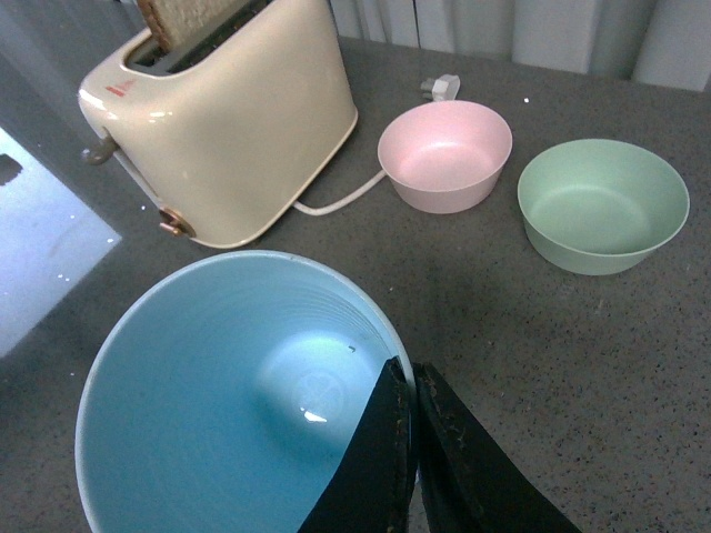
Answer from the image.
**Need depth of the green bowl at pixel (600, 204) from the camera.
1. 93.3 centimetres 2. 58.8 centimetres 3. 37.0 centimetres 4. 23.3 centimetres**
3

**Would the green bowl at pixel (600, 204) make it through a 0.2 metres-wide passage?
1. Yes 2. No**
1

